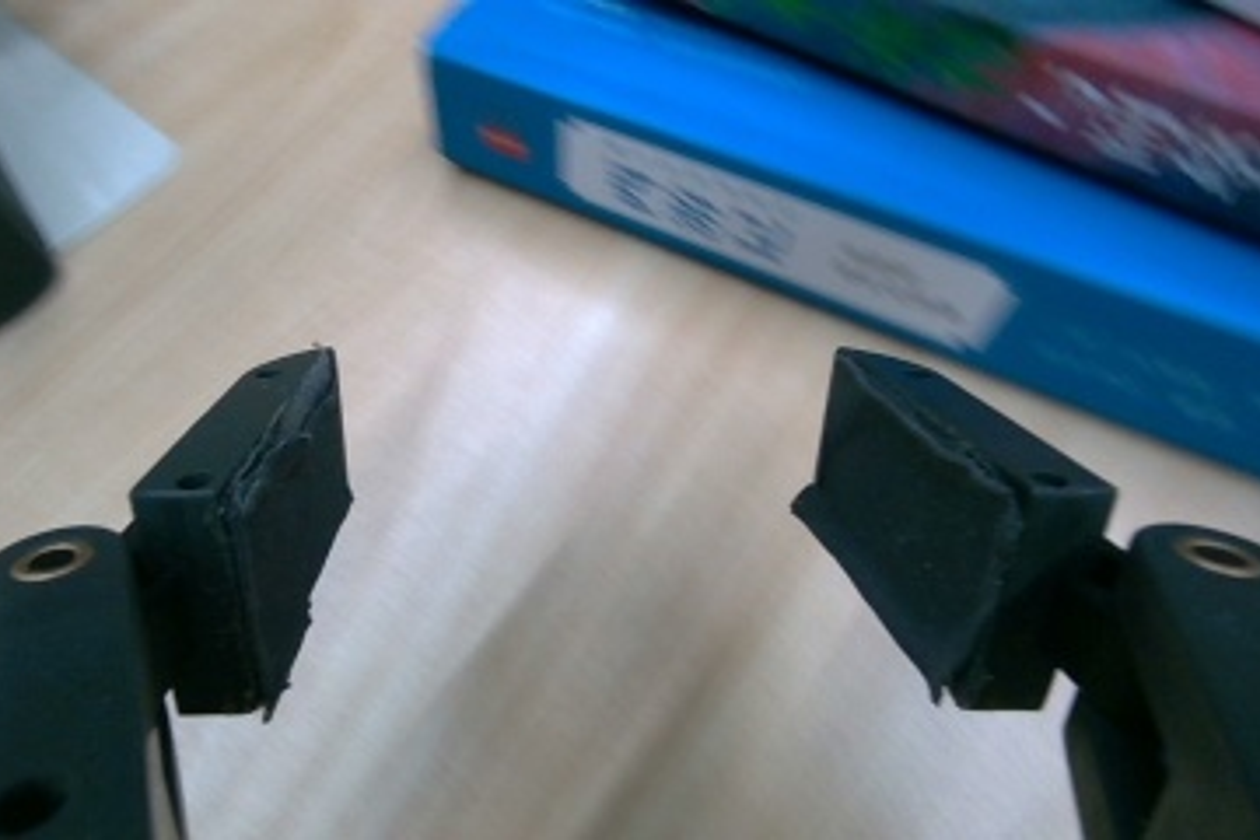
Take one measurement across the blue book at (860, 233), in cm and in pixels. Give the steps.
Actual size ≈ 3.8 cm
Edges: (830, 311), (911, 106)
Size in pixels = √((911 − 830)² + (311 − 106)²) = 220 px
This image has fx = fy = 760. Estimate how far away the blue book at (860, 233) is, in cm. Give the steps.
Depth = focal length × actual size / size in pixels = 760 × 3.8 / 220 = 13.1 cm
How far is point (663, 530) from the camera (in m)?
0.133
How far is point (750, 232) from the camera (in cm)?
14.3
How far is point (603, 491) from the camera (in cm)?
13.8
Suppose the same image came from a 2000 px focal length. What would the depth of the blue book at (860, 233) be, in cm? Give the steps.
Depth = focal length × actual size / size in pixels = 2000 × 3.8 / 220 = 34.5 cm
